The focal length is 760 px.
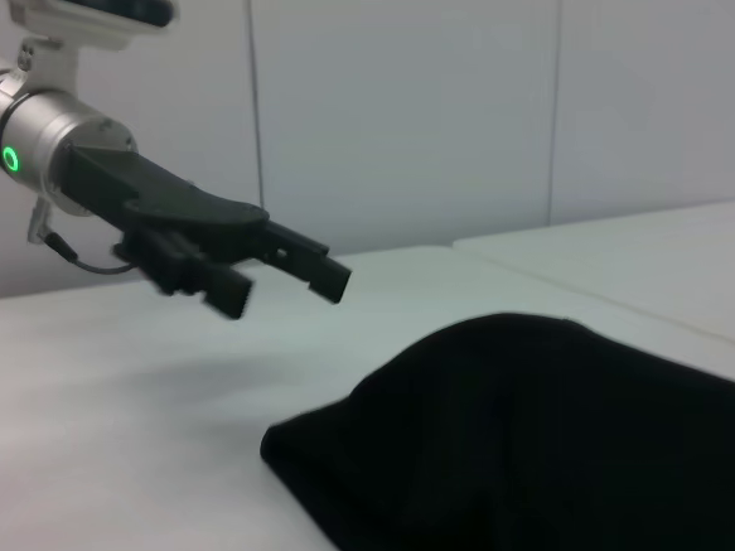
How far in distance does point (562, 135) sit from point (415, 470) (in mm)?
704

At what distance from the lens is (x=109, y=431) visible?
434 millimetres

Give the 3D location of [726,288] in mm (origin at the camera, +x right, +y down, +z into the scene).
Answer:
(326, 11, 700)

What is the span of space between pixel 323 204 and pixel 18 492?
54.8 centimetres

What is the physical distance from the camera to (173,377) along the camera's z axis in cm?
50.8

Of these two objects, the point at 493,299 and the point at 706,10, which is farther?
the point at 706,10

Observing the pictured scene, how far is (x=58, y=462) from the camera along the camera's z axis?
40.0 cm

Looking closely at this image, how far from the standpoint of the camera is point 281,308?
65.9cm

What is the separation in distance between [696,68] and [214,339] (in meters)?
0.80

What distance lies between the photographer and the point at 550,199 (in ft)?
3.29

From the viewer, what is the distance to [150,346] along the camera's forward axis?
1.867ft

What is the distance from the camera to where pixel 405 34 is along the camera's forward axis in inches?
33.86

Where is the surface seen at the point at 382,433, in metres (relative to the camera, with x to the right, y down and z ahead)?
(0.008, 0.086, 0.416)

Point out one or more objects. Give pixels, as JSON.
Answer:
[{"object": "black shirt", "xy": [550, 455]}]

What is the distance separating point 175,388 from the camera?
492 millimetres

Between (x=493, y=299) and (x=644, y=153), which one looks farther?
(x=644, y=153)

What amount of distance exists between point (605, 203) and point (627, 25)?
0.750 feet
